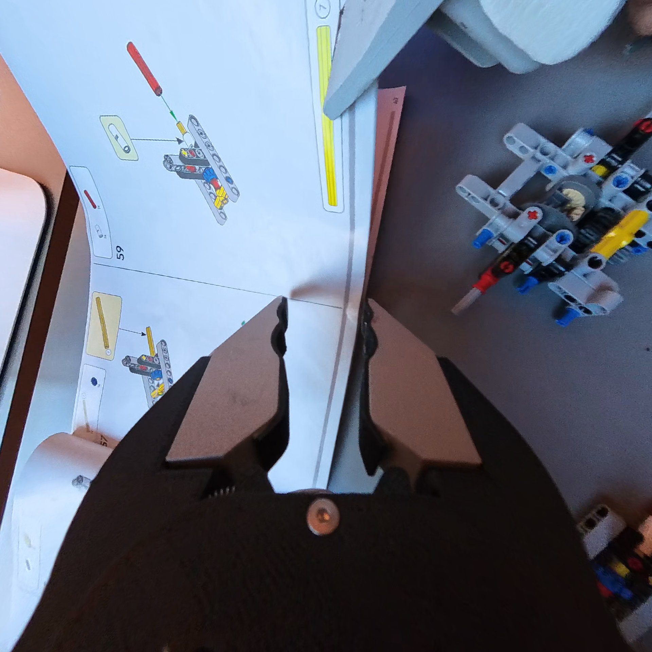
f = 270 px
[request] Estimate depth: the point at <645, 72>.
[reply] 13.6 cm
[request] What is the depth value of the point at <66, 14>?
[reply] 10.9 cm
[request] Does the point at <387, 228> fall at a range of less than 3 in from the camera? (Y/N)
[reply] N
